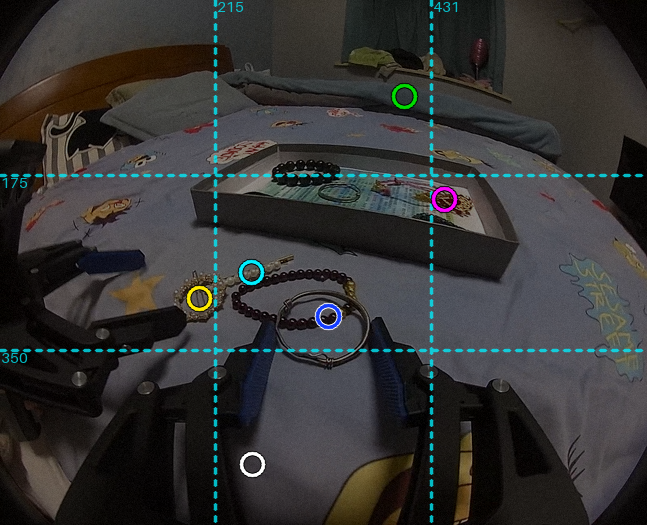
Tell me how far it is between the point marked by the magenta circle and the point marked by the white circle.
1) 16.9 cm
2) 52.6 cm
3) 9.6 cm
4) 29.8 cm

4) 29.8 cm

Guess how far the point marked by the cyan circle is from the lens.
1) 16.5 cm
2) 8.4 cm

1) 16.5 cm

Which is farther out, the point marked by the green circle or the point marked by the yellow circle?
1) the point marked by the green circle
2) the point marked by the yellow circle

1) the point marked by the green circle

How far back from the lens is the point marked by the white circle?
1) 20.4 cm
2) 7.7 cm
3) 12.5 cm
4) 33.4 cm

2) 7.7 cm

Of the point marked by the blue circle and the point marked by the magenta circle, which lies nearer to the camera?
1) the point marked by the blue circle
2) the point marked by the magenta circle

1) the point marked by the blue circle

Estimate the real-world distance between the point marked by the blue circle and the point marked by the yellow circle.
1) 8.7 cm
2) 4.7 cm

1) 8.7 cm

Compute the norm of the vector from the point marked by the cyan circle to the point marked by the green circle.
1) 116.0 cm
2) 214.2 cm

1) 116.0 cm

